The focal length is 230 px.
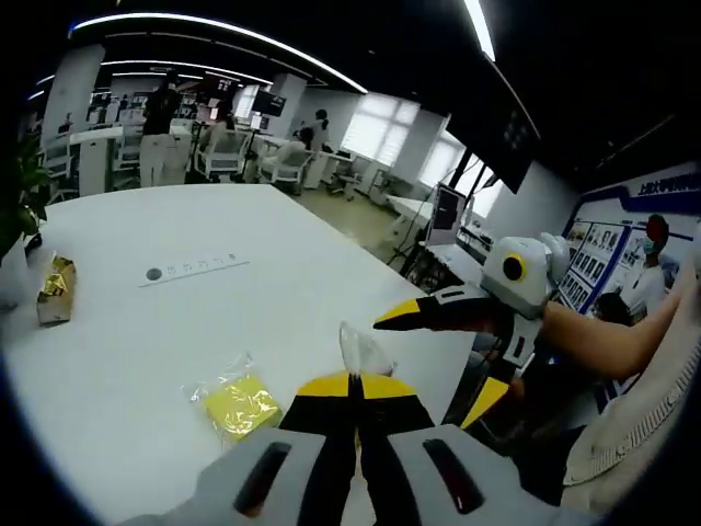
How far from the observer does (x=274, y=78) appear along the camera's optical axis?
186.06 inches

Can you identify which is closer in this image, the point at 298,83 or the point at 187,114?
the point at 187,114

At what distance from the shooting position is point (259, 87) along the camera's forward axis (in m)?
4.642

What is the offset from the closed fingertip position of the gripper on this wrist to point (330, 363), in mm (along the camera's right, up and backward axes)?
(-43, -130, -268)

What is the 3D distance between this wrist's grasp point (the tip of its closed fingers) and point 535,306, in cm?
17.1

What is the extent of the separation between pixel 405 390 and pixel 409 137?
5338 mm

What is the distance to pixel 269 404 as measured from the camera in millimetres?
246

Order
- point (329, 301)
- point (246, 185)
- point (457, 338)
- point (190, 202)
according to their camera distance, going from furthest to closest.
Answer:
point (246, 185)
point (190, 202)
point (457, 338)
point (329, 301)

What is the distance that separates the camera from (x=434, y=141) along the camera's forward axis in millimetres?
4213

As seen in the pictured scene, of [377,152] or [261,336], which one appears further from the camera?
[377,152]

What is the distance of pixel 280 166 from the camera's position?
261.4cm

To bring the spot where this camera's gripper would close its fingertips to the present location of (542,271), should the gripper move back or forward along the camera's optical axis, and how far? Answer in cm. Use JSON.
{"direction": "forward", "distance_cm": 2.8}

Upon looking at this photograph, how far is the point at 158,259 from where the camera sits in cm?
39.8

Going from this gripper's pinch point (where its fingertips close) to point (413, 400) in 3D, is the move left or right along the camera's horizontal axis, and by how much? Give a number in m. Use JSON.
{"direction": "right", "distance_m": 0.023}

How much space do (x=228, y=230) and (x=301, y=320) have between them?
0.385 metres

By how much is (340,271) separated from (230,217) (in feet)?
1.361

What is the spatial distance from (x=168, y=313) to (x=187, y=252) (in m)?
0.207

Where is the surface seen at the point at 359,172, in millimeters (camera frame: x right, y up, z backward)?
(100, 1956, -4743)

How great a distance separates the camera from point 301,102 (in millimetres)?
5556

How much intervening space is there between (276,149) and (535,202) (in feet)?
15.160

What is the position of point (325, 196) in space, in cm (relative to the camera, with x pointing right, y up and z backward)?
(-55.0, 125.3, -422.0)

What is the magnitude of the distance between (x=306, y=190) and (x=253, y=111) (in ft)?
5.928

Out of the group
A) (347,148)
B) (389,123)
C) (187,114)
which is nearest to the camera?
(187,114)

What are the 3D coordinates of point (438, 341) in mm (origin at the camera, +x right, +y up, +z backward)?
(221, -206, -564)

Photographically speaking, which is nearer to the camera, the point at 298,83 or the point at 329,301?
the point at 329,301

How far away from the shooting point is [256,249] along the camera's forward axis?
0.603 metres

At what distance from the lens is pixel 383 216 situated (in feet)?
14.919
